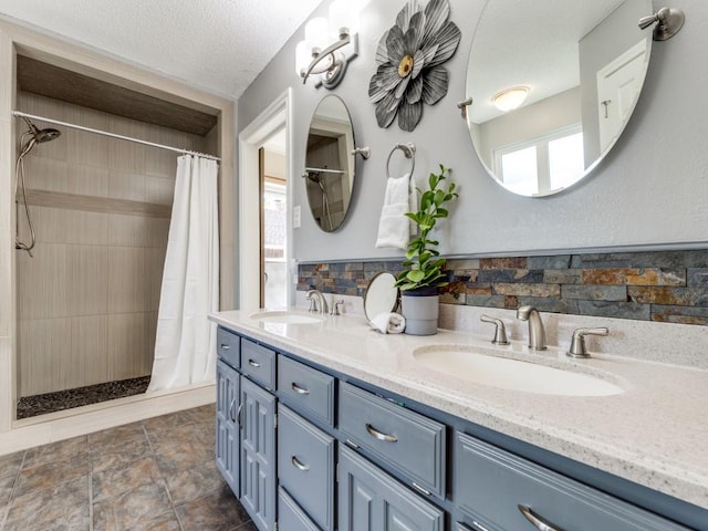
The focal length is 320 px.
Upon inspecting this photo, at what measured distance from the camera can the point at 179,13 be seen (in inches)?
73.1

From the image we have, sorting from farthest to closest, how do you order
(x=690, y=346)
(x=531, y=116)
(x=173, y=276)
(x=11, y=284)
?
(x=173, y=276) → (x=11, y=284) → (x=531, y=116) → (x=690, y=346)

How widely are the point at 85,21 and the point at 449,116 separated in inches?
90.6

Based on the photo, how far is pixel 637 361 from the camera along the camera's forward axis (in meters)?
0.73

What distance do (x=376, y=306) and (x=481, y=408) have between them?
87 centimetres

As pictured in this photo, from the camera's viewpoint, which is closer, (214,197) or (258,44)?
(258,44)

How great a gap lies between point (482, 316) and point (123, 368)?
10.5 ft

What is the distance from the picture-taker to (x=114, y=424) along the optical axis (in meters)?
2.11

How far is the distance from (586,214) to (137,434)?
259cm

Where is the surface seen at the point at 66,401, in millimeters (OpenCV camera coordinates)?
(-2076, 980, 2312)

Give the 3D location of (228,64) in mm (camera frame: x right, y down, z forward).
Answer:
(-919, -1469, 2340)

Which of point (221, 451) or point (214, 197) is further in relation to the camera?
point (214, 197)

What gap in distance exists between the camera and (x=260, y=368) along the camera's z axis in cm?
115

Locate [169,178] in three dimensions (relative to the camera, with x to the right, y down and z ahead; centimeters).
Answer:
(-179, -85, 311)

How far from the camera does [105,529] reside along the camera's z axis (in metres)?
1.28

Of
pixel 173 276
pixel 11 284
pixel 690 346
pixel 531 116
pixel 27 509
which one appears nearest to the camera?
pixel 690 346

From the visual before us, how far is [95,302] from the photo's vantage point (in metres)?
2.72

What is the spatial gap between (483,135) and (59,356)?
337 centimetres

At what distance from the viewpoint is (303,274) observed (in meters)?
1.94

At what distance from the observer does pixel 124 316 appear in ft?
9.40

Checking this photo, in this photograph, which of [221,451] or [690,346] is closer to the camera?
[690,346]

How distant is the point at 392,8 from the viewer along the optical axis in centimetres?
139

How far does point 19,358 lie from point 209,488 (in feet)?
6.70
